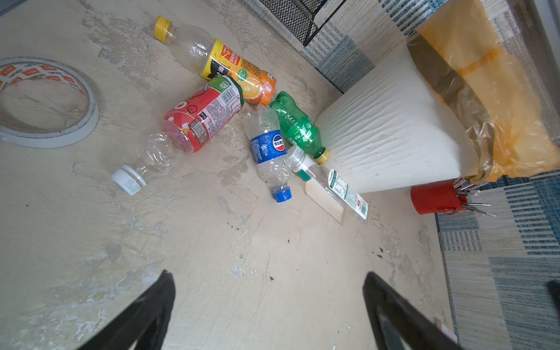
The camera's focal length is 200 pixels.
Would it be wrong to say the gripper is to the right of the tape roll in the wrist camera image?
no

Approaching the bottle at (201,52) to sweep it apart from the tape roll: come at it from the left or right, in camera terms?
left

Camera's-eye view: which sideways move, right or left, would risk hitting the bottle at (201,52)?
left

